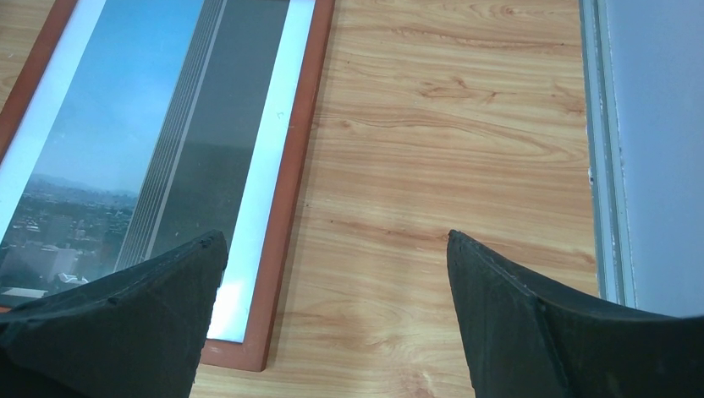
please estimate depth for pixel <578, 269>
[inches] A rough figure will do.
Approx. 14 in
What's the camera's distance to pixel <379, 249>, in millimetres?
Approx. 357 mm
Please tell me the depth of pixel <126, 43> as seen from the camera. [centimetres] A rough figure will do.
Approx. 42 cm
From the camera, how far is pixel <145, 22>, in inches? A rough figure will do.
Approx. 17 in
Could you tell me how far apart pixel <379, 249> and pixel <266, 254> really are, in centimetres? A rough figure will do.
Approx. 11 cm
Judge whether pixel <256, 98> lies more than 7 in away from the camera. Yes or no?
Yes
